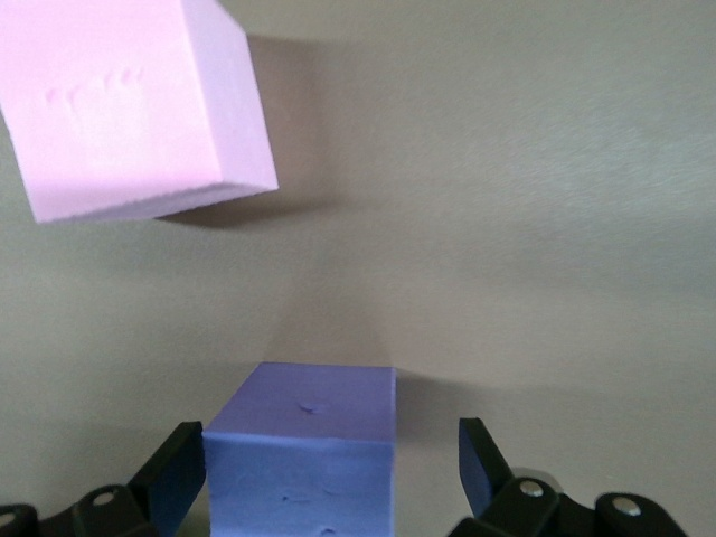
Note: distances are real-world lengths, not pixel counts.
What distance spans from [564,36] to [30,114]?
178 mm

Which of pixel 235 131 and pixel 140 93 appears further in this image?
pixel 235 131

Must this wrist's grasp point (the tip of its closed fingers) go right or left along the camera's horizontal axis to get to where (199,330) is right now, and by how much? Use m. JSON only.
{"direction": "left", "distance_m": 0.060}

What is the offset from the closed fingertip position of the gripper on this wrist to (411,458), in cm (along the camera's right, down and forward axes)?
(3.3, 2.3, 2.7)

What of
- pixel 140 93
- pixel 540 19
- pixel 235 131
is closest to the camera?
pixel 140 93

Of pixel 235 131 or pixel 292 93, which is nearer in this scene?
pixel 235 131

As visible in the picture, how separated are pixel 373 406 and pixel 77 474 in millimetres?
163

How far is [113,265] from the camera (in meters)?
0.190

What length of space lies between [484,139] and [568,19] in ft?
0.169

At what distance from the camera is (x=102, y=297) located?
0.633ft

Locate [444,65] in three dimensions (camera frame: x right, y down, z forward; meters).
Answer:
(0.032, -0.078, 0.164)

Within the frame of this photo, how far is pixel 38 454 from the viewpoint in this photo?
20.9 centimetres

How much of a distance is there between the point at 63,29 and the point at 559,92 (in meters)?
0.162

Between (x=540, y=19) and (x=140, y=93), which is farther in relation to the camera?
(x=540, y=19)

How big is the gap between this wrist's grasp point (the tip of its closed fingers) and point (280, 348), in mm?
43

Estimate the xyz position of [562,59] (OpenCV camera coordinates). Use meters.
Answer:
(0.075, -0.079, 0.160)

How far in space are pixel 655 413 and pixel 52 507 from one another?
28.3cm

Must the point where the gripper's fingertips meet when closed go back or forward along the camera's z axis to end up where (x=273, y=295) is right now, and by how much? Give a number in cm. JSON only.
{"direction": "forward", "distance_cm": 2.1}

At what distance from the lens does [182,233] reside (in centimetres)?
18.5

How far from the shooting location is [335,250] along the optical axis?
17.9 centimetres

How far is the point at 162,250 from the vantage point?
0.187 metres

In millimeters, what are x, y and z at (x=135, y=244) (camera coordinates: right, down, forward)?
(-98, -11, 187)

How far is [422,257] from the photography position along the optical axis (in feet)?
0.579

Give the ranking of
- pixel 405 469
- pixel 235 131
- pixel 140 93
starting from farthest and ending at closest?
pixel 405 469, pixel 235 131, pixel 140 93

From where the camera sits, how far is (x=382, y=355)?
0.605 feet

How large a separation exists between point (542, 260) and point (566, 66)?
7.3 centimetres

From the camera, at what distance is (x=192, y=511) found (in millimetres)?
205
